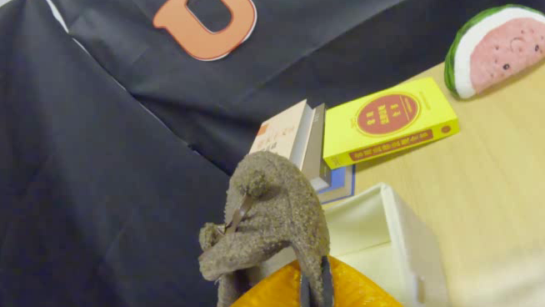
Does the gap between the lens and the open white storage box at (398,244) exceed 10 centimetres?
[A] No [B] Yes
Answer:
B
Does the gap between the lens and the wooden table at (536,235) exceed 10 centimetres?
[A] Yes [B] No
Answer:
A
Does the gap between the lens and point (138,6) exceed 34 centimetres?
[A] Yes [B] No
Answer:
A
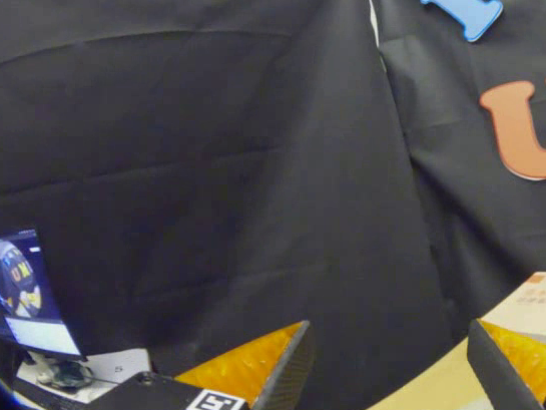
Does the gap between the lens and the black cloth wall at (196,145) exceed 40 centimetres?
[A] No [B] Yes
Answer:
B
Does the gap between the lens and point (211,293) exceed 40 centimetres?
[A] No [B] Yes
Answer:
B
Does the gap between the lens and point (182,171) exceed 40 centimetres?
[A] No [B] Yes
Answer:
B
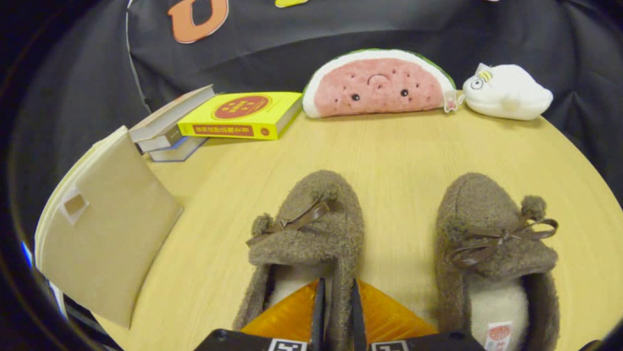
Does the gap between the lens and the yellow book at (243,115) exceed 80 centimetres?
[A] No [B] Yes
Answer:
A
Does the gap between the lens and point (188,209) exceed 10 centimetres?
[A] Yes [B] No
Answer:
A
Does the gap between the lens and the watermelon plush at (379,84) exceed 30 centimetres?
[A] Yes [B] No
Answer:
A
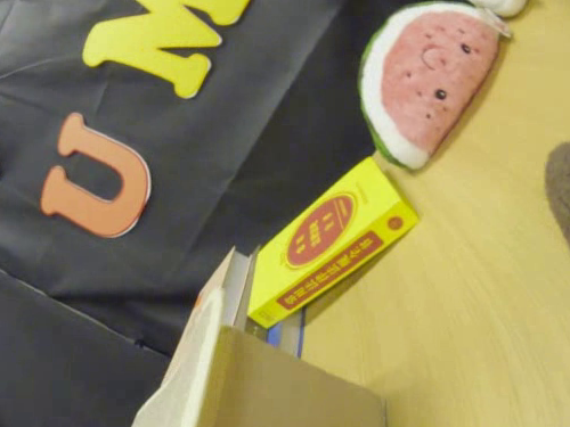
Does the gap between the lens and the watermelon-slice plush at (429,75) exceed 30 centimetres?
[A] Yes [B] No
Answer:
A
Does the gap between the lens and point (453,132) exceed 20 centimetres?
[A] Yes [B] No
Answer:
A
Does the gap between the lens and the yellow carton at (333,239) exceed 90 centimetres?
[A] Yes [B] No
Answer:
B
